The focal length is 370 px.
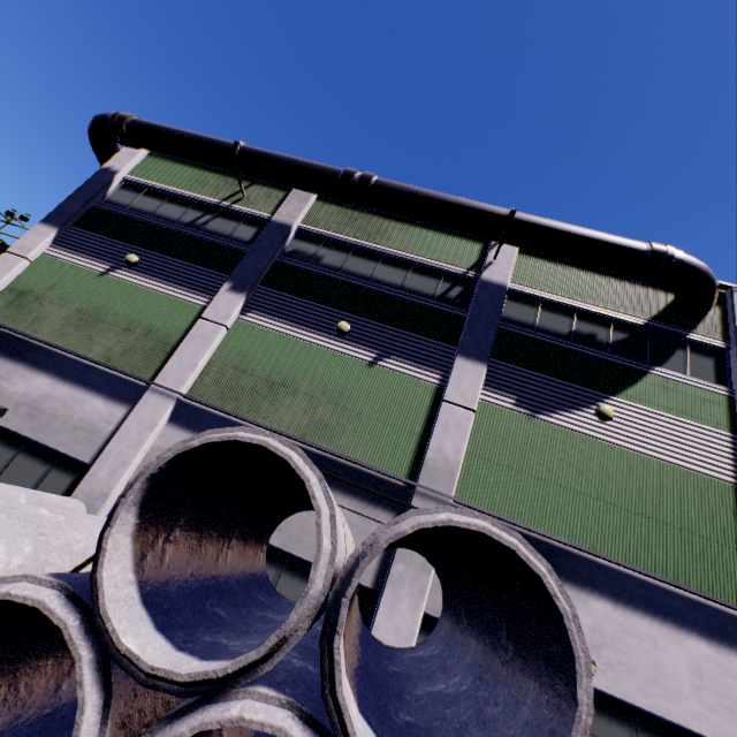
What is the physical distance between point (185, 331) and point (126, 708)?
1049 cm

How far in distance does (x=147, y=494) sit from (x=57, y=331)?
1166 cm

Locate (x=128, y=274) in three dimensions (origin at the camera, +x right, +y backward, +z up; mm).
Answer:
(-8374, -12852, 3273)

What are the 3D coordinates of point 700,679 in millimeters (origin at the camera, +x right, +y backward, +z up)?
(6991, -7754, -6554)

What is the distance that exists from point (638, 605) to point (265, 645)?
948cm

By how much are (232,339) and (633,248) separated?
41.6 feet

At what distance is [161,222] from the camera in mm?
14055

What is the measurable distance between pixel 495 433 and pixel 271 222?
10.8 meters

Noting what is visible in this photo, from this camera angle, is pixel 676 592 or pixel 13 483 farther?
pixel 13 483

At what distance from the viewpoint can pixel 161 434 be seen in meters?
10.2

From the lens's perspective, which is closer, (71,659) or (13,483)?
(71,659)

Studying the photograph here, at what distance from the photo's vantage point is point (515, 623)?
3.84 m

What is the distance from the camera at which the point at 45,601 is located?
2898mm

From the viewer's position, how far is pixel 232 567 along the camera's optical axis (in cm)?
587

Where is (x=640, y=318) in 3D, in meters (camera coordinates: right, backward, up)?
(8.91, -12.06, 1.64)

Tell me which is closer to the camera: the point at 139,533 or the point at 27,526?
the point at 139,533

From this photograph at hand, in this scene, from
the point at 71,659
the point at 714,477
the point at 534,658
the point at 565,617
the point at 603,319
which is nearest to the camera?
the point at 565,617

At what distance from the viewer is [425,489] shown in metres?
9.32

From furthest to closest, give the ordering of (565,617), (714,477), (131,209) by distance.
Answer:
1. (131,209)
2. (714,477)
3. (565,617)

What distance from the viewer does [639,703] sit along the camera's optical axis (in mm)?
7578

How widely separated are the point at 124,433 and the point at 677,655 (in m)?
14.1

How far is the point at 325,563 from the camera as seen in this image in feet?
10.2

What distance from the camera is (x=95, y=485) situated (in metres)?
9.34
